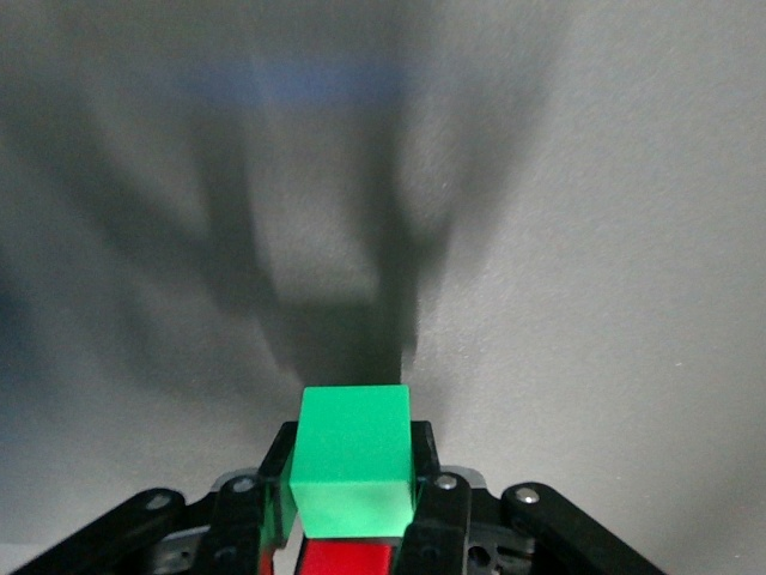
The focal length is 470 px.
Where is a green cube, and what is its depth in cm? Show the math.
Position in the image: (352, 460)
Edge pixels: (349, 387), (352, 537)
Size in the image = √((352 - 349)² + (537 - 387)²) = 150 px
Real size ≈ 4.4 cm
Distance = focal length · real size / size in the image = 470 · 4.4 / 150 = 13.8 cm
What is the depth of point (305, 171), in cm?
12.7
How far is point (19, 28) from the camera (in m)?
0.11
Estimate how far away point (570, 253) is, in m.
0.14
